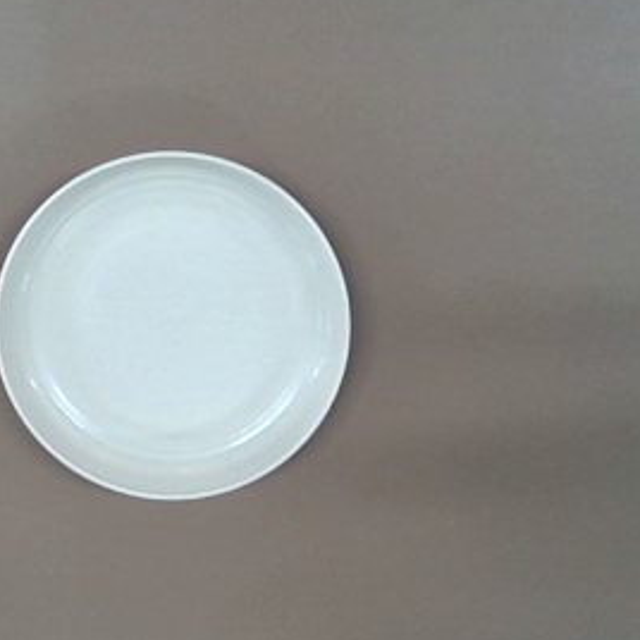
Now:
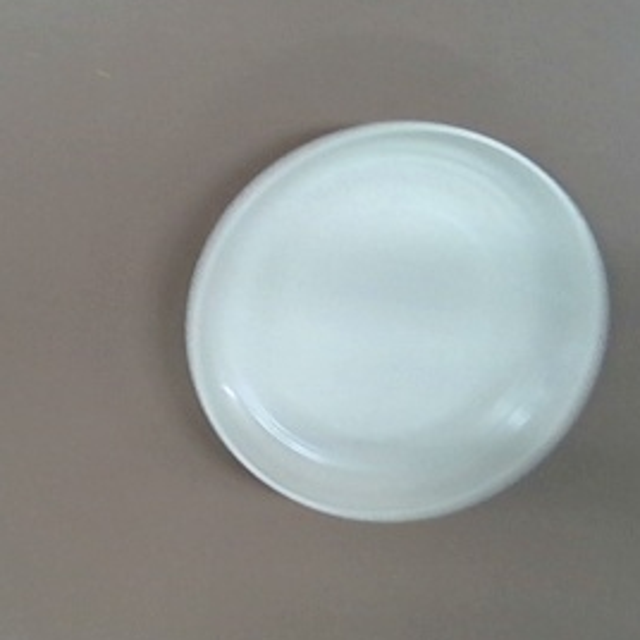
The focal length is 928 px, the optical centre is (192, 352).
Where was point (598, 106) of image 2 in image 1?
[305, 115]
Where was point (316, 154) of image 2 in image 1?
[70, 194]
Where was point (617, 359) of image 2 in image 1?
[380, 326]
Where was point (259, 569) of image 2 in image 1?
[115, 563]
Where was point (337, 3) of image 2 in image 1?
[69, 70]
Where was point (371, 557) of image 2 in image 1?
[210, 537]
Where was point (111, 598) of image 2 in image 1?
out of view
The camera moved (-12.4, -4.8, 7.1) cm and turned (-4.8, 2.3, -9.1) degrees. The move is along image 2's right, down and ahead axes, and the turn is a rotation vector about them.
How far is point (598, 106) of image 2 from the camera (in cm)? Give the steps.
In image 1: (305, 115)
Lens distortion: small
With the camera's turn undone = (305, 115) rotated by (4.8, -2.3, 9.1) degrees = (313, 50)
Disparity in x = 313 - 598 = -285 px
Pixels from centre = 313 - 192 = 121 px
Depth = (focal length * move right - pixels from centre * move ahead) / disparity = (928 * (-12.4) - 121 * 7.1) / (-285) = (-11507.2 - 859.1) / (-285) = -12366.3 / (-285) = 43.4 cm
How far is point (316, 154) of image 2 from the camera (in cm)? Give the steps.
In image 1: (70, 194)
Lens distortion: small
With the camera's turn undone = (70, 194) rotated by (4.8, -2.3, 9.1) degrees = (63, 91)
Disparity in x = 63 - 316 = -253 px
Pixels from centre = 63 - 192 = -129 px
Depth = (focal length * move right - pixels from centre * move ahead) / disparity = (928 * (-12.4) - (-129) * 7.1) / (-253) = (-11507.2 - (-915.9)) / (-253) = -10591.3 / (-253) = 41.9 cm
